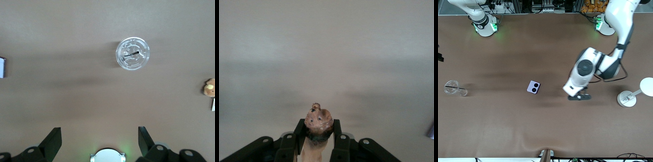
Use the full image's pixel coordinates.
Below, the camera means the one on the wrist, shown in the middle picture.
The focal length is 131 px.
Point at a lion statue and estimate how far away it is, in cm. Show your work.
Pixel: (318, 122)
Endpoints: (306, 132), (330, 134)
Apparent size = √((330 − 306)² + (134 − 132)²) = 24 px
Real size ≈ 2.6 cm
Distance from the camera = focal length × real size / apparent size = 131 × 2.6 / 24 = 14.2 cm
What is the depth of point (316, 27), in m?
0.276
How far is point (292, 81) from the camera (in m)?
0.301
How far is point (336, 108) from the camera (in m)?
0.308
